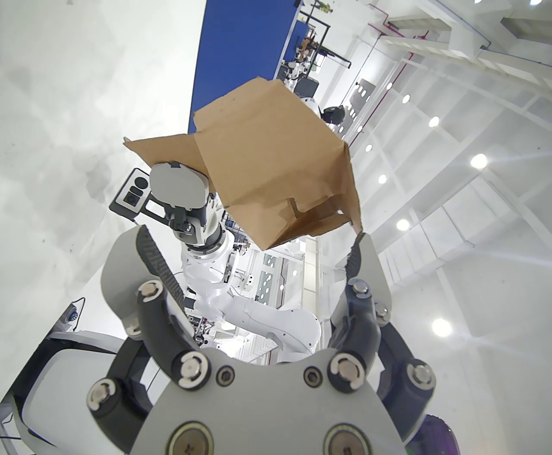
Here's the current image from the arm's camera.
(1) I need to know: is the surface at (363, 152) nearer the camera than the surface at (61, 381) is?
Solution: No.
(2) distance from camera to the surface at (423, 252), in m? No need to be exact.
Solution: 4.9 m.
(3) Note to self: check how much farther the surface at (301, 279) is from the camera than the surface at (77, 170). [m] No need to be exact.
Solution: 8.2 m.
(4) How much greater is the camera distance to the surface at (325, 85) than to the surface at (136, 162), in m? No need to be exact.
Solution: 6.3 m.
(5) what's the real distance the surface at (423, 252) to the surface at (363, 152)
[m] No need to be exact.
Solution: 4.4 m.
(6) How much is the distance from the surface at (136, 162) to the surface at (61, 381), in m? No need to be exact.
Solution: 0.4 m.
